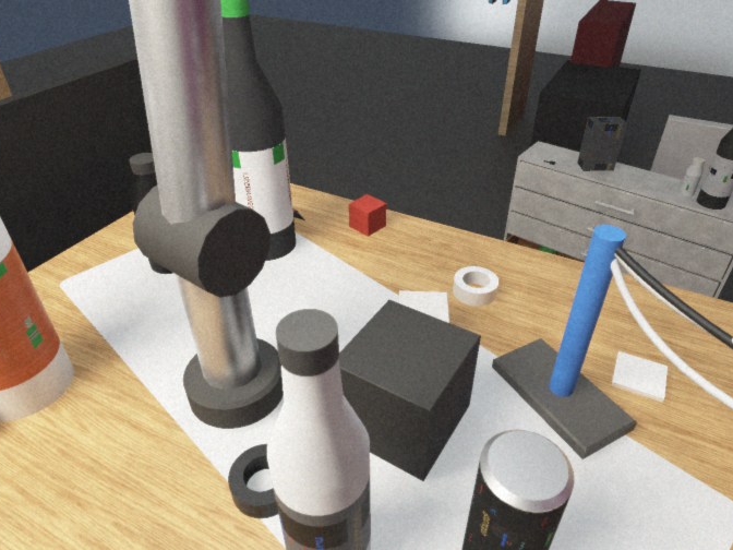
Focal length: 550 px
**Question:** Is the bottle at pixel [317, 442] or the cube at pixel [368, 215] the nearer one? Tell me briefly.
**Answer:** The bottle is closest.

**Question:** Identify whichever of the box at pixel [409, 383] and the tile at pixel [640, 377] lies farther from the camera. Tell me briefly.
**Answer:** My answer is the tile.

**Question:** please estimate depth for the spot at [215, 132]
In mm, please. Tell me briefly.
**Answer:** Maybe 359 mm.

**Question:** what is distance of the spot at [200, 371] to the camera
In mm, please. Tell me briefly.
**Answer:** About 503 mm from the camera.

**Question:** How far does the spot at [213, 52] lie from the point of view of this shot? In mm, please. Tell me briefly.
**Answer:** Close to 336 mm.

